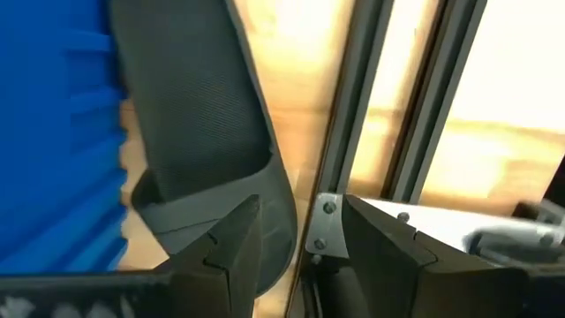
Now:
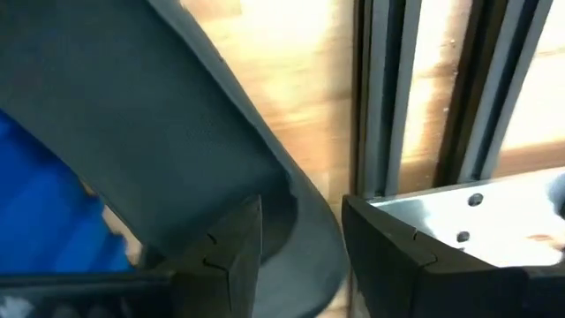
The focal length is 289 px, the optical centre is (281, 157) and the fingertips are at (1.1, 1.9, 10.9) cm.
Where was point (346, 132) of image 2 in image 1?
[319, 139]
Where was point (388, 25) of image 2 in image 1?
[358, 67]
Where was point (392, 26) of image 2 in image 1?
[360, 69]
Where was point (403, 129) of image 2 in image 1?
[357, 145]
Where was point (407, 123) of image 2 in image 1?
[360, 141]
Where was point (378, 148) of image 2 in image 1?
[338, 152]
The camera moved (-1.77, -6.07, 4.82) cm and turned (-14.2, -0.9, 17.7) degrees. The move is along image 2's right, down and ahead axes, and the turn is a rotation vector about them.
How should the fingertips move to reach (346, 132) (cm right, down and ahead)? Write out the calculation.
Same point in image 1: (319, 139)
Lens distortion: small
Without the rotation = (319, 139) rotated by (14.2, 0.9, -17.7) degrees = (307, 53)
Disparity in y = 53 - 132 = -79 px
Pixels from centre = 53 - 157 = -104 px
Depth = (focal length × move down - pixels from centre × move ahead) / disparity = (289 × (-6.07) - (-104) × 4.82) / (-79) = (-1754.23 - (-501.28)) / (-79) = -1252.95 / (-79) = 15.9 cm
Right of the camera = (x - centre x) × depth / focal length = (346 - 281) × 15.9 / 289 = 3.6 cm
Down from the camera = (y - centre y) × depth / focal length = (132 - 157) × 15.9 / 289 = -1.4 cm
From the fingertips = (right, down, depth) - fingertips = (3.6, -1.4, 15.9) - (1.1, 1.9, 10.9) = (2.5, -3.3, 5.0) cm
Would the fingertips close on that exact spot? no
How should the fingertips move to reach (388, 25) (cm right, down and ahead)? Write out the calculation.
Same point in image 1: (358, 67)
Lens distortion: small
Without the rotation = (358, 67) rotated by (14.2, 0.9, -17.7) degrees = (326, -43)
Disparity in y = -43 - 25 = -68 px
Pixels from centre = -43 - 157 = -200 px
Depth = (focal length × move down - pixels from centre × move ahead) / disparity = (289 × (-6.07) - (-200) × 4.82) / (-68) = (-1754.23 - (-964)) / (-68) = -790.23 / (-68) = 11.6 cm
Right of the camera = (x - centre x) × depth / focal length = (388 - 281) × 11.6 / 289 = 4.3 cm
Down from the camera = (y - centre y) × depth / focal length = (25 - 157) × 11.6 / 289 = -5.3 cm
From the fingertips = (right, down, depth) - fingertips = (4.3, -5.3, 11.6) - (1.1, 1.9, 10.9) = (3.2, -7.2, 0.7) cm
Would the fingertips close on that exact spot? no
